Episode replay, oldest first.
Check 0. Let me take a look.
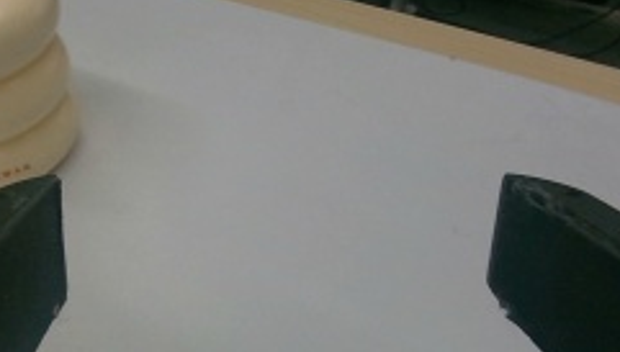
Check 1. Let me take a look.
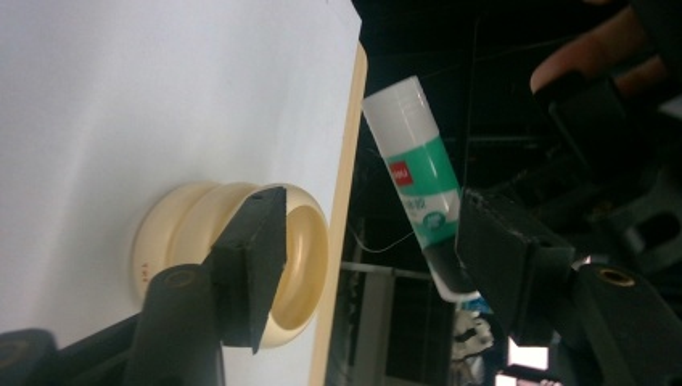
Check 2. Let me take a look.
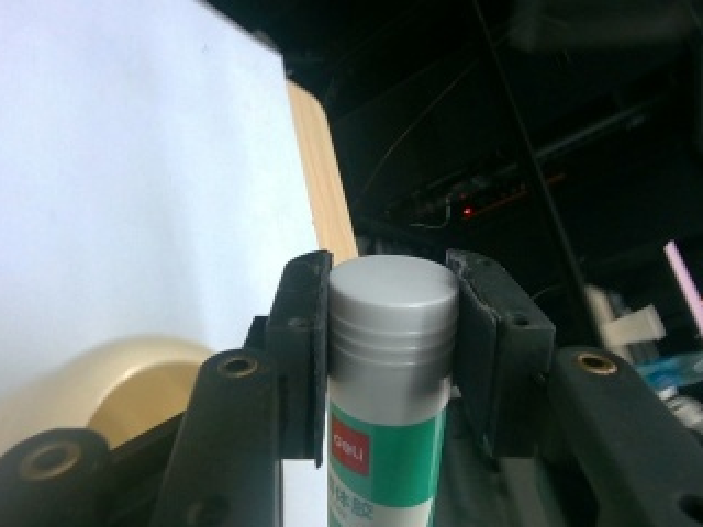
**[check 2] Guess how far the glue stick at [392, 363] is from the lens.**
0.088 meters

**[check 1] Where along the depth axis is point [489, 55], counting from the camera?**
1.385 meters

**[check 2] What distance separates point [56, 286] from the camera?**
0.236 meters

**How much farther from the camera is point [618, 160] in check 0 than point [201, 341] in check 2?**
0.055 meters

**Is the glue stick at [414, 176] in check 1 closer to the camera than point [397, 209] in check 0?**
yep

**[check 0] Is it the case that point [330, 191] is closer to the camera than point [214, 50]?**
yep

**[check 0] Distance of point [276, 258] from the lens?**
0.262 meters

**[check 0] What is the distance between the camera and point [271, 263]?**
0.259 meters

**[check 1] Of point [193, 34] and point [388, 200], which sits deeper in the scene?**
point [388, 200]

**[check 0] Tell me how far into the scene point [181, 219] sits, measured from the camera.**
0.270 meters

